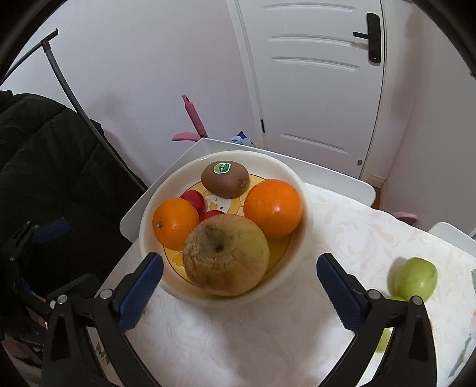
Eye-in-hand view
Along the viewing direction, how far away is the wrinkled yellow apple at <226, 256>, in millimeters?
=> about 125 mm
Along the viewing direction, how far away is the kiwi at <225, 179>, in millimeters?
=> about 211 mm
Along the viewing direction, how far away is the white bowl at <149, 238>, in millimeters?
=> about 194 mm
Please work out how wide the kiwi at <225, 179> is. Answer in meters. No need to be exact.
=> about 0.06 m
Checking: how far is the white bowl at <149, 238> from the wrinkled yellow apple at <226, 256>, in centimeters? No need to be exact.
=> about 12 cm
